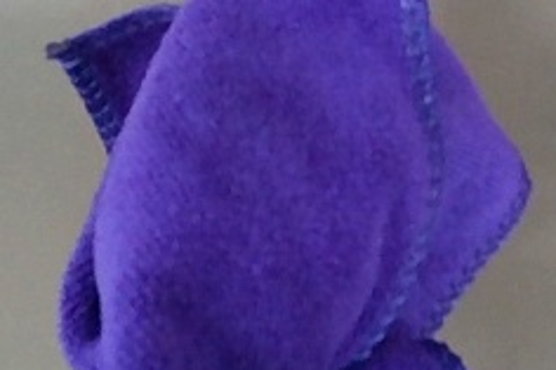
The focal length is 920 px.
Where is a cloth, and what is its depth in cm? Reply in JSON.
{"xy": [314, 182], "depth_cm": 14.4}
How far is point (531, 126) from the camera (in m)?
0.252
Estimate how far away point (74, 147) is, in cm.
27.4
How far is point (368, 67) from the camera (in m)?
0.156
